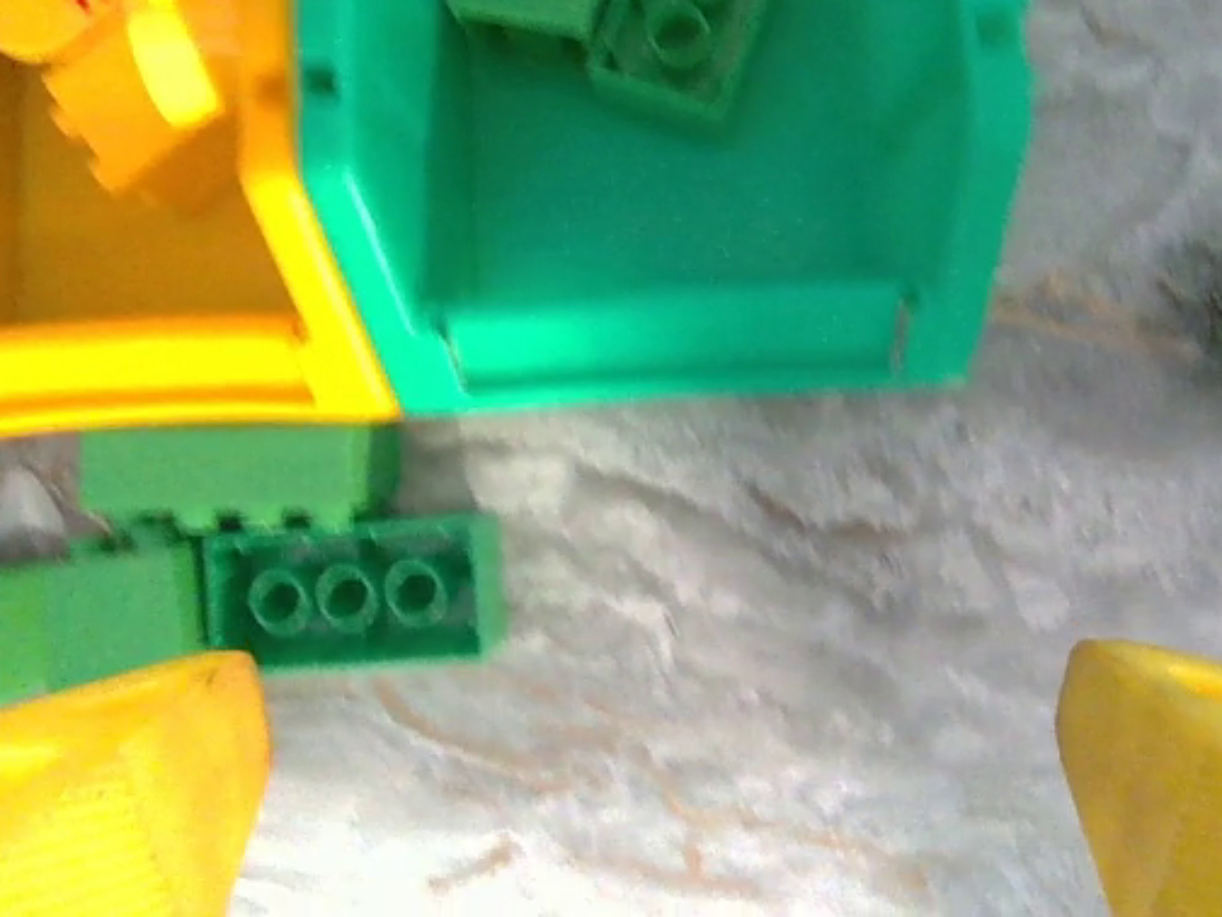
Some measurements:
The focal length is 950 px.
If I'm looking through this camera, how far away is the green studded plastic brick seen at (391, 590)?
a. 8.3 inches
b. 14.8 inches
a
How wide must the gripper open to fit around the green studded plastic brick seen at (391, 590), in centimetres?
2.9 centimetres
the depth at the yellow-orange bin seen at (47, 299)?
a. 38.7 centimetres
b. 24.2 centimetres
b
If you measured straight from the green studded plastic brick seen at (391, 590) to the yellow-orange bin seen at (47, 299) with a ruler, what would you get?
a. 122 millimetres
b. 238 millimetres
a
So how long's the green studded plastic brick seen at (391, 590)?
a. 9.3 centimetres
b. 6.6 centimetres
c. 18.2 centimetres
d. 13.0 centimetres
b
